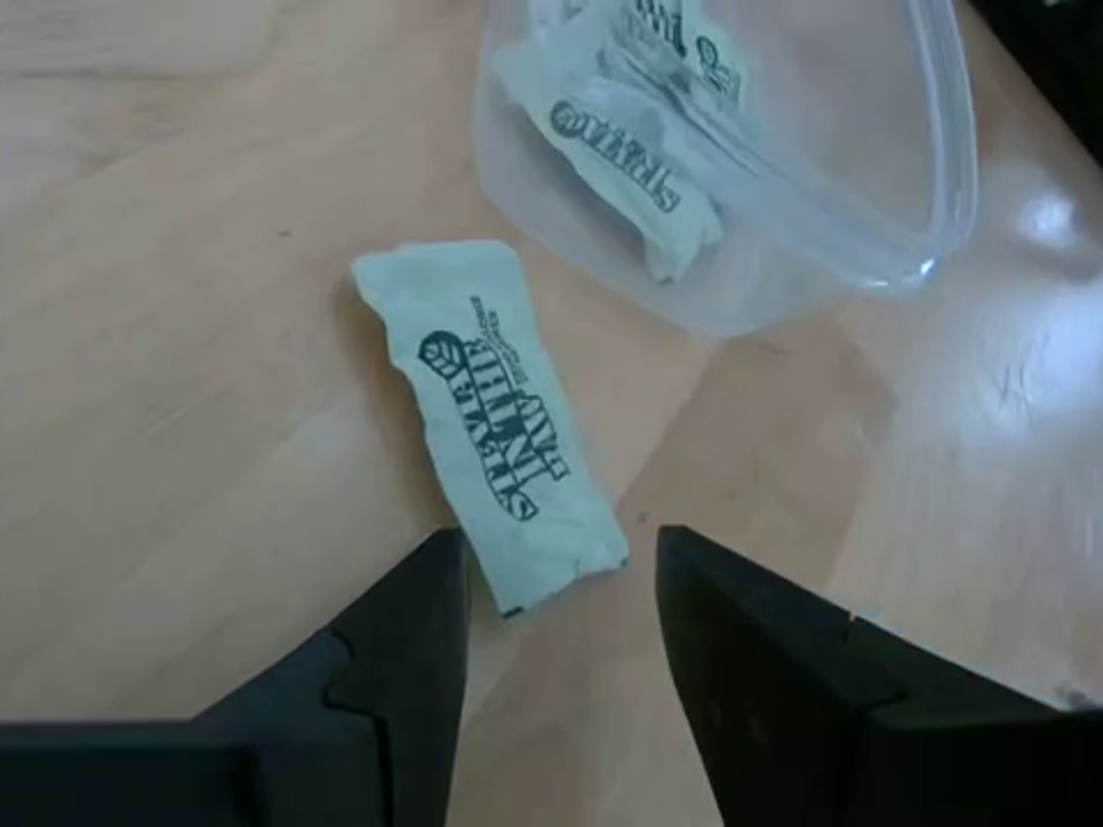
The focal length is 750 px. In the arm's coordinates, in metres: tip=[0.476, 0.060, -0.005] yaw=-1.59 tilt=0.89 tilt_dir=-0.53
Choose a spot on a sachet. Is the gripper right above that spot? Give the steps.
Sachet: pixel (492, 426)
Spot straight below the gripper: (546, 553)
Offset right in the picture ≈ -0.009 m
Offset up in the picture ≈ 0.018 m
Picture right, in the arm's axes = (cos(yaw), sin(yaw)) = (cos(-1.59), sin(-1.59)) = (-0.019, -1.000)
Picture up, in the arm's axes = (-sin(yaw), cos(yaw)) = (1.000, -0.019)
Move = offset right · picture right + offset up · picture up = -0.009 · (-0.019, -1.000) + 0.018 · (1.000, -0.019) = (0.018, 0.009) m
Target = tip + move = (0.476, 0.060) + (0.018, 0.009) = (0.494, 0.069) m
Distance to move = √(0.018² + 0.009²) = 0.02012 m
Lined up (within 0.02 m)? 0.02012 ≥ 0.02, so no
